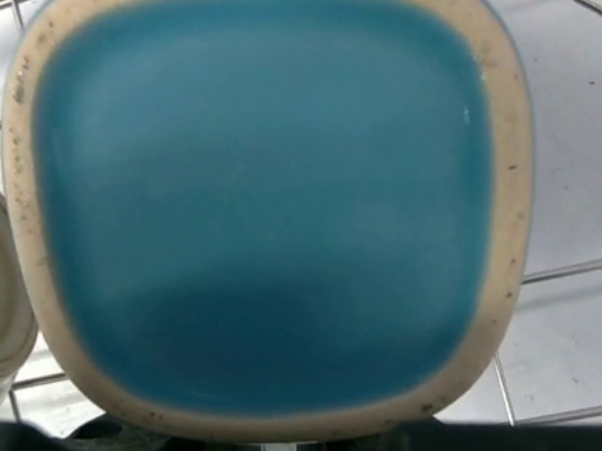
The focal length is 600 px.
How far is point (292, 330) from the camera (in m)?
0.070
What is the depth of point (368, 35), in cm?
6.3
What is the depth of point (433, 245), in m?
0.068
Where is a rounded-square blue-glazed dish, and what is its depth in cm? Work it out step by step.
Pixel: (268, 115)
Opposite edges: (3, 169), (531, 169)
Size in the image = 531 − 3 = 528 px
True size ≈ 6.0 cm
Depth = focal length × true size / size in the image = 600 × 6.0 / 528 = 6.8 cm
